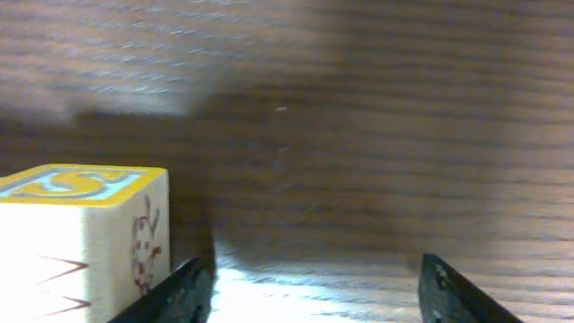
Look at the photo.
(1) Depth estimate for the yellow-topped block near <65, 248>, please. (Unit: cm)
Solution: 6.5cm
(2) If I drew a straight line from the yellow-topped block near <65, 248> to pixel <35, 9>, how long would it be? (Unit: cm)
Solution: 5.7cm
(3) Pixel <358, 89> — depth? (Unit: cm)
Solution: 9.0cm
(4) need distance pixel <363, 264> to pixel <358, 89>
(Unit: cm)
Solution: 4.8cm
